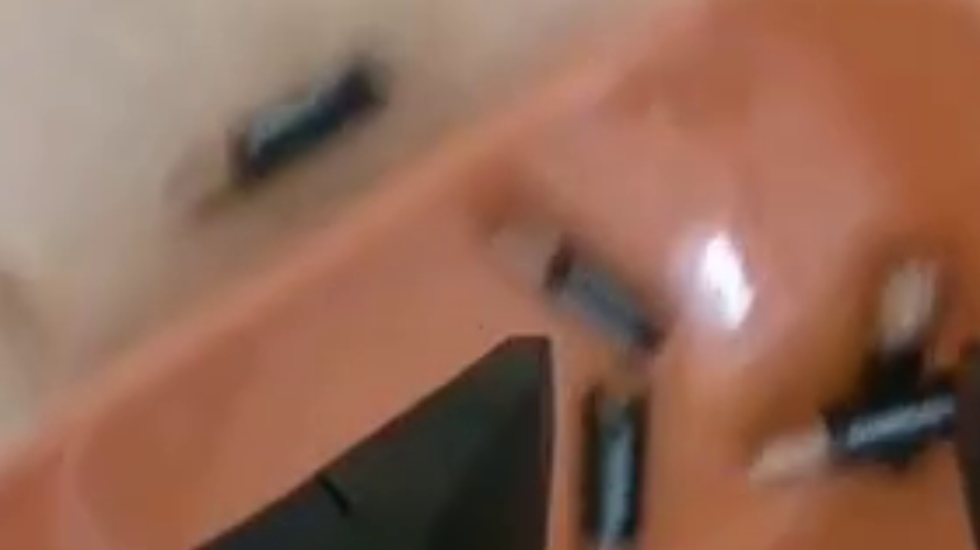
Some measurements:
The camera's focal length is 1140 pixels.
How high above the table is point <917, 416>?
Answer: Approximately 2.0 cm.
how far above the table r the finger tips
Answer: Approximately 11.9 cm.
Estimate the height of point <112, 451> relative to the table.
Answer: Approximately 0.0 cm.
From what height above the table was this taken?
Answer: Approximately 21.3 cm.
